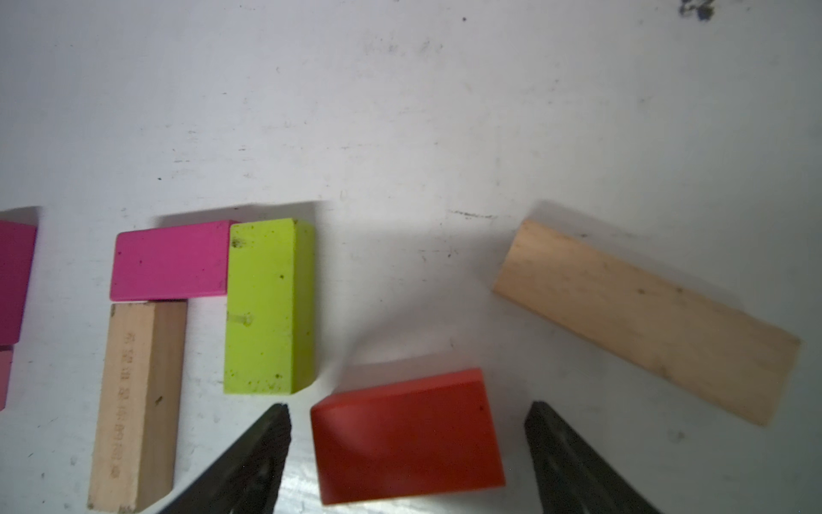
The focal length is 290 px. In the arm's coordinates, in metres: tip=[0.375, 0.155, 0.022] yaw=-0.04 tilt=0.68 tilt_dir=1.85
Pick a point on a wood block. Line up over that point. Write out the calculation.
Wood block: at (726, 356)
Going straight down, the gripper lands at: (410, 418)
Error right in the image ≈ 0.088 m
Error up in the image ≈ 0.023 m
Image right, in the arm's axes = (cos(yaw), sin(yaw)) = (cos(-0.04), sin(-0.04)) = (0.999, -0.040)
Image up, in the arm's axes = (-sin(yaw), cos(yaw)) = (0.040, 0.999)
Move = error right × image right + error up × image up = 0.088 × (0.999, -0.040) + 0.023 × (0.040, 0.999) = (0.089, 0.019) m
Target = tip + move = (0.375, 0.155) + (0.089, 0.019) = (0.464, 0.174) m
Distance to move = √(0.089² + 0.019²) = 0.091 m
Lined up to begin with (within 0.02 m)? 0.091 ≥ 0.02, so no
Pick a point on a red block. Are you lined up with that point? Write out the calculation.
Red block: at (406, 437)
Going straight down, the gripper lands at: (410, 418)
Error right in the image ≈ -0.001 m
Error up in the image ≈ -0.004 m
Image right, in the arm's axes = (cos(yaw), sin(yaw)) = (cos(-0.04), sin(-0.04)) = (0.999, -0.040)
Image up, in the arm's axes = (-sin(yaw), cos(yaw)) = (0.040, 0.999)
Move = error right × image right + error up × image up = -0.001 × (0.999, -0.040) + (-0.004) × (0.040, 0.999) = (-0.001, -0.004) m
Target = tip + move = (0.375, 0.155) + (-0.001, -0.004) = (0.374, 0.151) m
Distance to move = √((-0.001)² + (-0.004)²) = 0.004 m
Lined up (within 0.02 m)? 0.004 < 0.02, so yes
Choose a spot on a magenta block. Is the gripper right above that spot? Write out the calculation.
Magenta block: at (169, 263)
Going straight down, the gripper lands at: (410, 418)
Error right in the image ≈ -0.102 m
Error up in the image ≈ 0.050 m
Image right, in the arm's axes = (cos(yaw), sin(yaw)) = (cos(-0.04), sin(-0.04)) = (0.999, -0.040)
Image up, in the arm's axes = (-sin(yaw), cos(yaw)) = (0.040, 0.999)
Move = error right × image right + error up × image up = -0.102 × (0.999, -0.040) + 0.050 × (0.040, 0.999) = (-0.100, 0.054) m
Target = tip + move = (0.375, 0.155) + (-0.100, 0.054) = (0.275, 0.209) m
Distance to move = √((-0.100)² + 0.054²) = 0.114 m
Lined up (within 0.02 m)? 0.114 ≥ 0.02, so no
